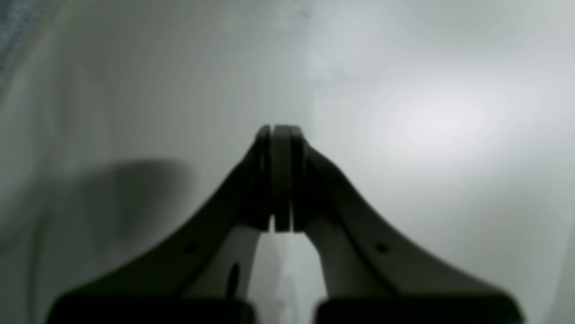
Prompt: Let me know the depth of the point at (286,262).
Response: approximately 16.5cm

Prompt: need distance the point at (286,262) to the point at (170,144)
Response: approximately 10.5cm

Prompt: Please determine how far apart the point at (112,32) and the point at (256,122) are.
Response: approximately 9.4cm

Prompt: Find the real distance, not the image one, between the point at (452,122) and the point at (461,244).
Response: approximately 9.8cm

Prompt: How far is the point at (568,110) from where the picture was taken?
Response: approximately 22.1cm

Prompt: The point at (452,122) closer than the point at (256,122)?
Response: no

